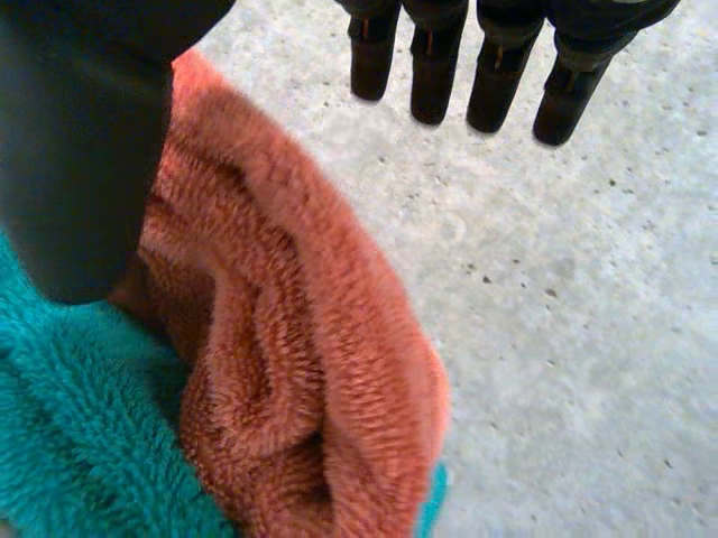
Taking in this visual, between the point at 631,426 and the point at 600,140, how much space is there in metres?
0.33

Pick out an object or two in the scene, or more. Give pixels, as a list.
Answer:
- orange towel (293,337)
- teal towel (67,460)

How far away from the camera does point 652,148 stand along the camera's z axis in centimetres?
49.6

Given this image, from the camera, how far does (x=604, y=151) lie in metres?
0.50

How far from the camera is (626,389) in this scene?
0.49m

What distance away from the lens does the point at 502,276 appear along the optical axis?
51.7cm

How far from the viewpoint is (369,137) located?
542mm

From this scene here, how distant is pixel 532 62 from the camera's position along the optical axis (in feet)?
1.69

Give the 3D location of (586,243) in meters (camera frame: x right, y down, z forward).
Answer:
(0.265, -0.025, 0.504)

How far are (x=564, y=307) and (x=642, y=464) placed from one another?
193mm

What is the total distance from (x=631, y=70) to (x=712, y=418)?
1.313 ft

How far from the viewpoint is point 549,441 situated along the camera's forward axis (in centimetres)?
50.5

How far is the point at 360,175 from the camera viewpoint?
54.3 cm

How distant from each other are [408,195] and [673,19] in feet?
1.17

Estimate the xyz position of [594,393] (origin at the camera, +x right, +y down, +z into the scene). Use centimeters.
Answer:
(27.2, 14.6, 49.9)
